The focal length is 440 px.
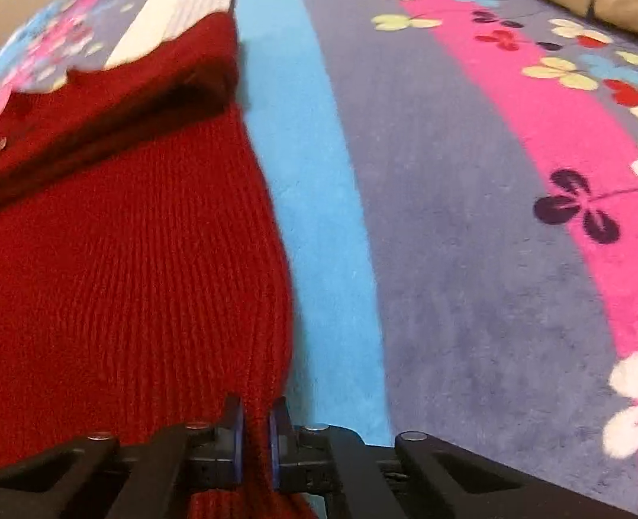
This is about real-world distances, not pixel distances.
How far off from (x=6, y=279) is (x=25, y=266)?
0.02 m

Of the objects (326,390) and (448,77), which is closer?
(326,390)

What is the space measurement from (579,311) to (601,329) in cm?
1.6

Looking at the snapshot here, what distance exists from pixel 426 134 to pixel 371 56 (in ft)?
0.48

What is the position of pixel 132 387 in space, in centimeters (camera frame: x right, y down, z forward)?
(-8.5, 5.8, 18.4)

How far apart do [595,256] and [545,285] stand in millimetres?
43

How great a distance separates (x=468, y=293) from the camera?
22.5 cm

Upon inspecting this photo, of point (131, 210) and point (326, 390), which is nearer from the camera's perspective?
point (326, 390)

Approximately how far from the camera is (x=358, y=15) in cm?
49.3

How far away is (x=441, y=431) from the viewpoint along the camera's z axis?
0.606 feet

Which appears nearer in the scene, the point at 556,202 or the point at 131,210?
the point at 556,202

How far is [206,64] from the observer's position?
13.22 inches

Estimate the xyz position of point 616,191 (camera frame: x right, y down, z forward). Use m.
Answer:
(0.207, -0.051, 0.253)

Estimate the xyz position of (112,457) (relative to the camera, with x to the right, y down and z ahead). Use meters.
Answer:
(-0.041, 0.040, 0.077)

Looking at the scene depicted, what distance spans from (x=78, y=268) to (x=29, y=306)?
0.142 feet

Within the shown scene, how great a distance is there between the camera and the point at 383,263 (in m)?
0.25

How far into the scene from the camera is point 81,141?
0.34 m

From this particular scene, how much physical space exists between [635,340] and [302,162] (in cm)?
24.4

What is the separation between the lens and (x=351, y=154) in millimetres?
309

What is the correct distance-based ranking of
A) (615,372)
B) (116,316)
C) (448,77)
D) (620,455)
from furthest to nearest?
(448,77)
(116,316)
(615,372)
(620,455)

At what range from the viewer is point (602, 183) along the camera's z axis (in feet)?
0.85

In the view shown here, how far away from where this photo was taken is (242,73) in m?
0.43

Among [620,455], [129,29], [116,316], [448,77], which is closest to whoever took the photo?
[620,455]
